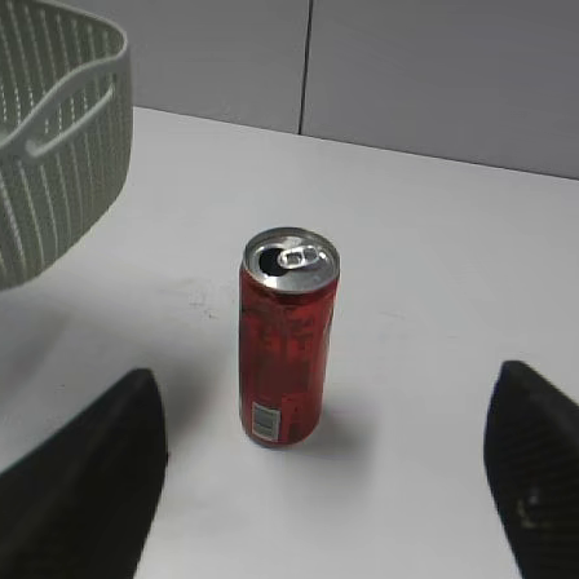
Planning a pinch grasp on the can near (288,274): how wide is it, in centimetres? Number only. 5.1
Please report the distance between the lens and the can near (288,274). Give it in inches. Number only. 13.2
